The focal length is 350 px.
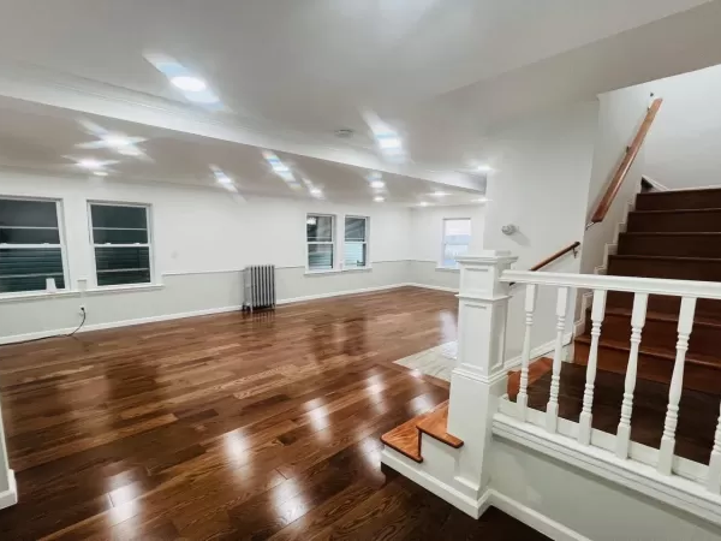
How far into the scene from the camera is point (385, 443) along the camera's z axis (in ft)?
6.96

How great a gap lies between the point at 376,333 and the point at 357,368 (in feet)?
4.42

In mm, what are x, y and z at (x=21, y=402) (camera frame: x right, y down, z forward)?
(-2810, 1092, 2912)

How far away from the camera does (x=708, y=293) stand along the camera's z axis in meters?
1.15

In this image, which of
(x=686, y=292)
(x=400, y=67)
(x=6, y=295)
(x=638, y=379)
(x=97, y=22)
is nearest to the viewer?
(x=686, y=292)

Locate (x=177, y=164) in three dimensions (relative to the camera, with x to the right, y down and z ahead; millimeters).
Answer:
(-2011, -1166, 3833)

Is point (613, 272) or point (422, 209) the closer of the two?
point (613, 272)

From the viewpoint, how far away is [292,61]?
179 cm

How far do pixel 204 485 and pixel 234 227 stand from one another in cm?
498

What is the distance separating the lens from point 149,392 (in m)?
3.10

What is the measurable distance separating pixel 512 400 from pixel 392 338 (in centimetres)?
280

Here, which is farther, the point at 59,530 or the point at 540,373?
the point at 540,373

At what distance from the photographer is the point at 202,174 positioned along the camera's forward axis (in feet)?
15.0

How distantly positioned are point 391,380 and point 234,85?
2703mm

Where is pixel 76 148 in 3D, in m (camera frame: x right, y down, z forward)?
(-2.54, -1.09, 3.14)

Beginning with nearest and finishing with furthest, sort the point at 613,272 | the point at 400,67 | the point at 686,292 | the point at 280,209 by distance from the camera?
1. the point at 686,292
2. the point at 400,67
3. the point at 613,272
4. the point at 280,209

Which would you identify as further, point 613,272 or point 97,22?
point 613,272

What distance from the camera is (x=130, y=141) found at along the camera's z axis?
9.21 ft

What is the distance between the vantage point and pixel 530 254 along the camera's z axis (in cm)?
298

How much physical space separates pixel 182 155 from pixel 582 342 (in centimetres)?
384

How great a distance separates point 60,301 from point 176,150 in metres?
3.26

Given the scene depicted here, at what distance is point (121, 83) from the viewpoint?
2042mm

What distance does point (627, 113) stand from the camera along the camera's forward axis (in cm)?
313
